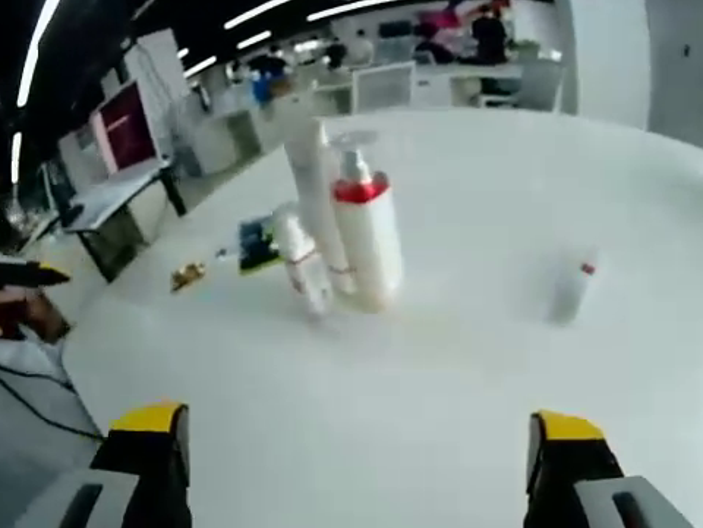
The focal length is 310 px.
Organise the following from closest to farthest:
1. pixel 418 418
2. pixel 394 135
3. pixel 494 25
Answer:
pixel 418 418 → pixel 394 135 → pixel 494 25

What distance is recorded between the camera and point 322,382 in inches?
9.95

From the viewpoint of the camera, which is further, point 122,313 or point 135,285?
point 135,285

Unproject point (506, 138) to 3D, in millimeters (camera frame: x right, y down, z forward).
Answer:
(360, -294, 620)

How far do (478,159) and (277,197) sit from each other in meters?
0.401

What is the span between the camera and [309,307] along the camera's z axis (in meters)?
0.291

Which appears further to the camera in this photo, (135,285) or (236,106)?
(236,106)

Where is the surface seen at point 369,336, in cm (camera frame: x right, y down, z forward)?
(1.7, 6.7, 28.2)

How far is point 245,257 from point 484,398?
0.363 metres

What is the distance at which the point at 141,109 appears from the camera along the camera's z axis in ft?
1.791

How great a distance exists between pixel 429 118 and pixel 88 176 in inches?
175.53

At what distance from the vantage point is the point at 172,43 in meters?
3.182

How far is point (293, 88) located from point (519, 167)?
9.795 feet

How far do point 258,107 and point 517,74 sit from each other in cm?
231.3

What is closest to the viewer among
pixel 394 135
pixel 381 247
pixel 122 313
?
pixel 381 247

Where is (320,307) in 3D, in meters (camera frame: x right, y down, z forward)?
(-0.030, 0.041, 0.292)

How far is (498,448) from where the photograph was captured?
6.81 inches

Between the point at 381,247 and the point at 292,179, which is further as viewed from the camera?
the point at 292,179

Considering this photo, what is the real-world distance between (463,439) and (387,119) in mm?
954

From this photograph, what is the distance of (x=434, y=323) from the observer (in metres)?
0.276

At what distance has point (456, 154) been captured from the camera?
0.581 m

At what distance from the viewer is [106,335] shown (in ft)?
1.234

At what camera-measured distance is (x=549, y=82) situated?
54.87 inches
